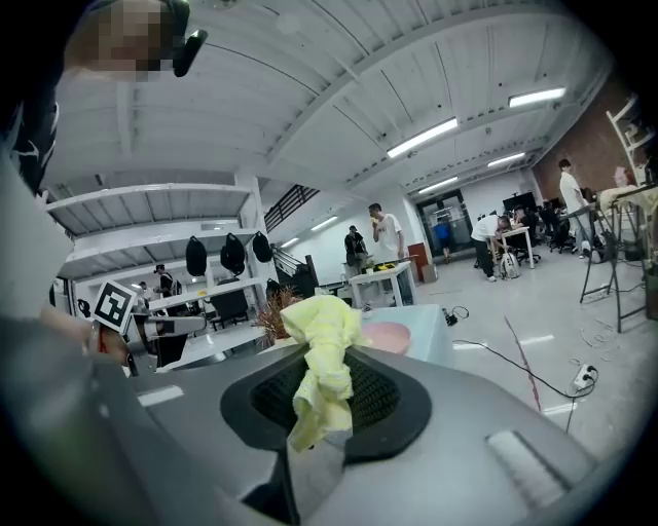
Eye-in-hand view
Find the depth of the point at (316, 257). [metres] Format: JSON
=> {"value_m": 5.74}
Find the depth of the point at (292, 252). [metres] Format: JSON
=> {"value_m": 6.26}
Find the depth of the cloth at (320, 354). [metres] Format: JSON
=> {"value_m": 0.08}
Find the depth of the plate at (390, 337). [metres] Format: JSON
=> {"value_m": 0.51}
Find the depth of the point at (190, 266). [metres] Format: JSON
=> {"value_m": 0.85}
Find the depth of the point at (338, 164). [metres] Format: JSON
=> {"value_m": 2.83}
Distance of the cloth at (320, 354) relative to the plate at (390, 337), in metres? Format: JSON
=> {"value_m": 0.52}
